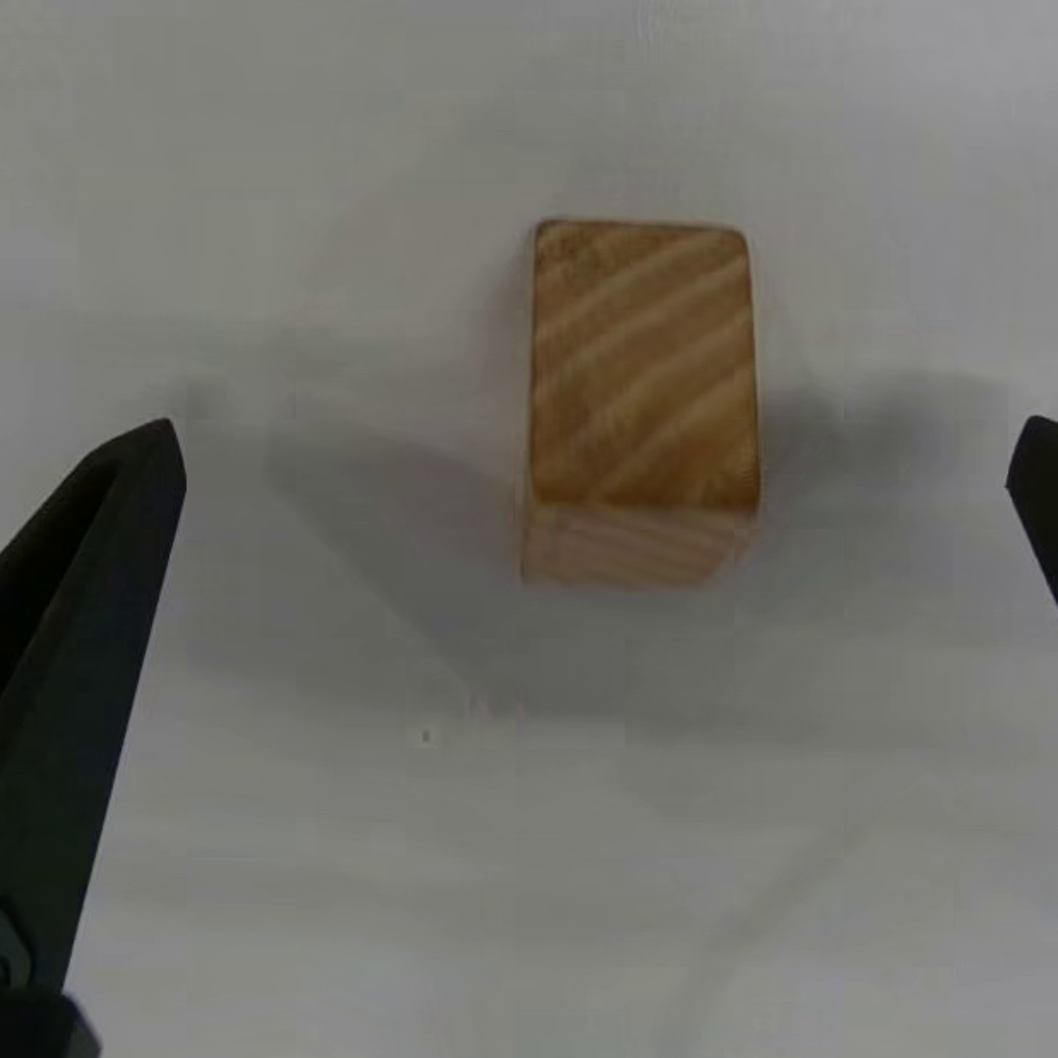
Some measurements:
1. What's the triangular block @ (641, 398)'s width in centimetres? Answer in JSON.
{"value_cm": 2.5}
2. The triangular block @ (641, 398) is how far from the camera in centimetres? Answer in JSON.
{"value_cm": 11.8}
